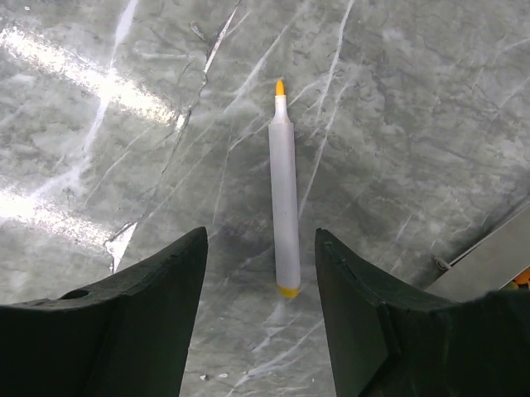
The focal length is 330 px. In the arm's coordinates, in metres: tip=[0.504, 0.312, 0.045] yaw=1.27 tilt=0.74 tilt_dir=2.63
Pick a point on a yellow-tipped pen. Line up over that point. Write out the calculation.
Yellow-tipped pen: pixel (283, 190)
Spot straight below the gripper: (252, 224)
Error right in the image ≈ 0.017 m
Error up in the image ≈ 0.018 m
Image right, in the arm's axes = (cos(yaw), sin(yaw)) = (cos(1.27), sin(1.27)) = (0.296, 0.955)
Image up, in the arm's axes = (-sin(yaw), cos(yaw)) = (-0.955, 0.296)
Move = error right · image right + error up · image up = 0.017 · (0.296, 0.955) + 0.018 · (-0.955, 0.296) = (-0.012, 0.022) m
Target = tip + move = (0.504, 0.312) + (-0.012, 0.022) = (0.492, 0.334) m
Length of the move = √((-0.012)² + 0.022²) = 0.025 m
Lined up before moving (within 0.02 m)? 0.025 ≥ 0.02, so no
